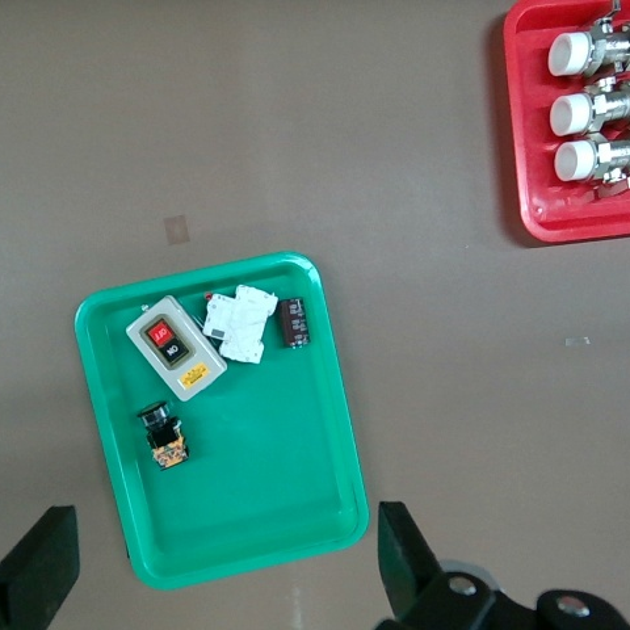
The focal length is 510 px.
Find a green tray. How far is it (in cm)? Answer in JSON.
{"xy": [271, 526], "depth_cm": 57.5}
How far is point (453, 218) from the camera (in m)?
0.569
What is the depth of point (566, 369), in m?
0.585
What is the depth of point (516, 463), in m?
0.589
